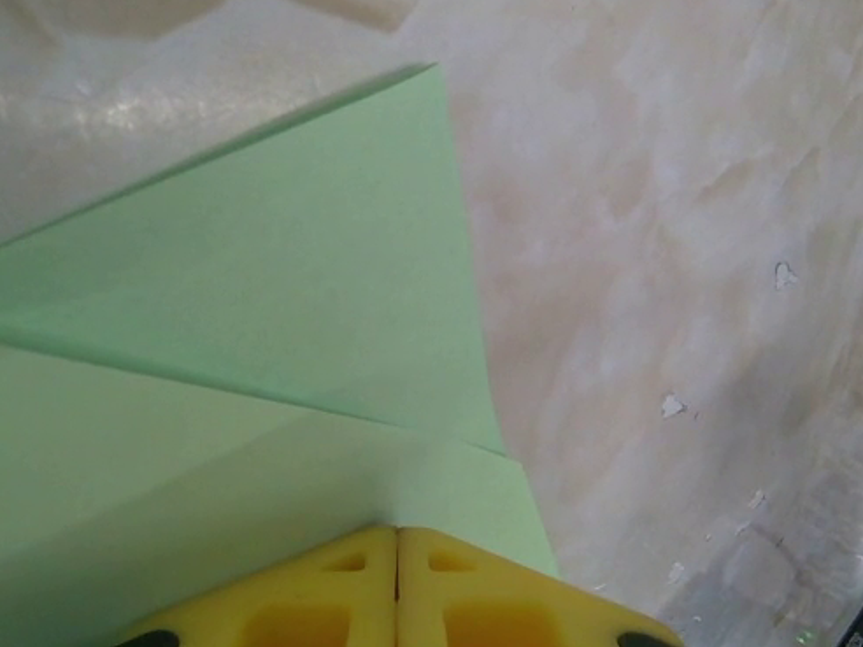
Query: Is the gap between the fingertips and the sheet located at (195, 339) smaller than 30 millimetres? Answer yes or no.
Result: no
